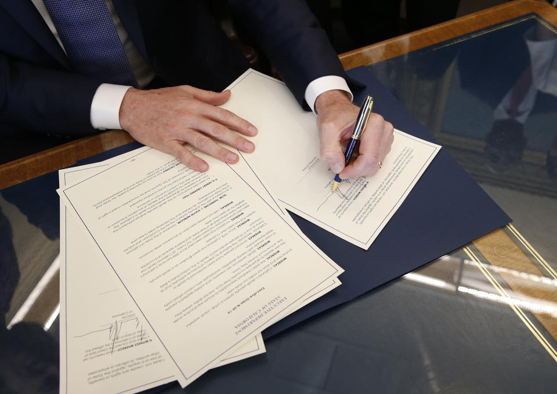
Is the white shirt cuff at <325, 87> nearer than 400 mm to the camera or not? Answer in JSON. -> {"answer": false}
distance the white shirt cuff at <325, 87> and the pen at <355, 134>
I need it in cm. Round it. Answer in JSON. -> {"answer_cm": 13}
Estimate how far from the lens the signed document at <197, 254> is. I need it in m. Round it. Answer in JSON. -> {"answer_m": 0.51}
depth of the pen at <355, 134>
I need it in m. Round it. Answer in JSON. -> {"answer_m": 0.54}
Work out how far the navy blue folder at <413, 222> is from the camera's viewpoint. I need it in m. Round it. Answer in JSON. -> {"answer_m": 0.53}
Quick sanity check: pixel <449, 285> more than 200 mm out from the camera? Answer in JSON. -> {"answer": true}
